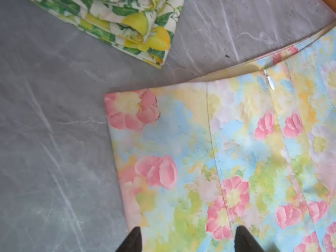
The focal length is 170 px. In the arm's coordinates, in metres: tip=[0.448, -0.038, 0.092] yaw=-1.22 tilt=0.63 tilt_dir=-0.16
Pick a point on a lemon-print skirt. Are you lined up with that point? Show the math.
Lemon-print skirt: at (119, 22)
Going straight down, the gripper lands at: (163, 202)
Error right in the picture ≈ -0.039 m
Error up in the picture ≈ 0.137 m
Picture right, in the arm's axes = (cos(yaw), sin(yaw)) = (cos(-1.22), sin(-1.22)) = (0.344, -0.939)
Picture up, in the arm's axes = (-sin(yaw), cos(yaw)) = (0.939, 0.344)
Move = error right × picture right + error up × picture up = -0.039 × (0.344, -0.939) + 0.137 × (0.939, 0.344) = (0.115, 0.084) m
New position = tip + move = (0.448, -0.038) + (0.115, 0.084) = (0.563, 0.046) m
Length of the move = √(0.115² + 0.084²) = 0.142 m
Lined up (within 0.02 m)? 0.142 ≥ 0.02, so no
